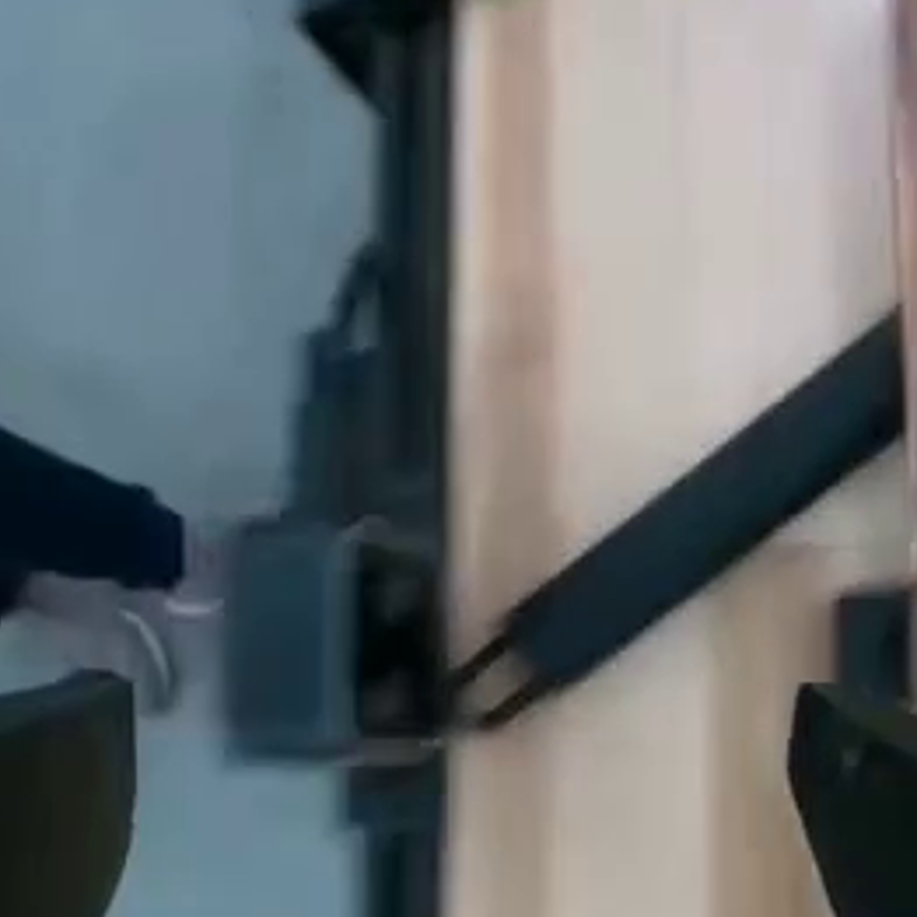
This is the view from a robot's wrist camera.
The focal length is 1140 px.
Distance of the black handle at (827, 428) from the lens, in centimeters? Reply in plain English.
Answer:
Its depth is about 20.8 centimeters.
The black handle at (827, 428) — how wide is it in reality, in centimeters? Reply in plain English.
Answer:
1.8 centimeters wide.
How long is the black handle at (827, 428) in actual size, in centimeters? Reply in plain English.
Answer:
It's about 9.0 centimeters long.
